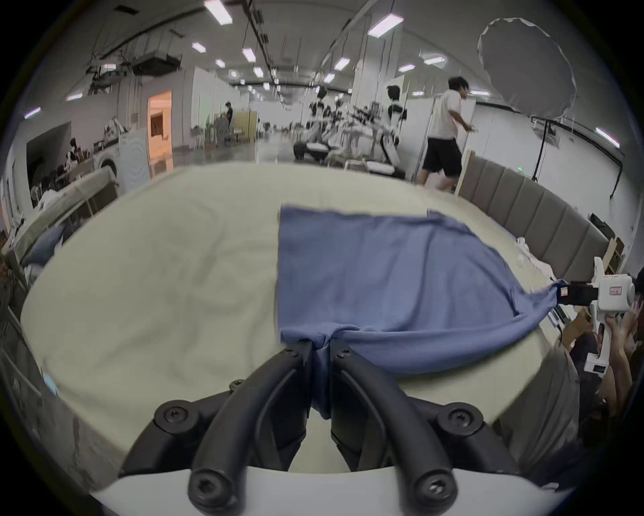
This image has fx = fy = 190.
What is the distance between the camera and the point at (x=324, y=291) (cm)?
25.8 centimetres
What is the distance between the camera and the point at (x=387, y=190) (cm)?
76.3 centimetres
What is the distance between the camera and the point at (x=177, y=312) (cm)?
19.0 centimetres
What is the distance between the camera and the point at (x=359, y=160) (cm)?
149.1 centimetres
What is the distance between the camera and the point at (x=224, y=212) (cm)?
40.8 centimetres
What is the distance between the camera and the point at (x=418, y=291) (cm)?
27.4 centimetres
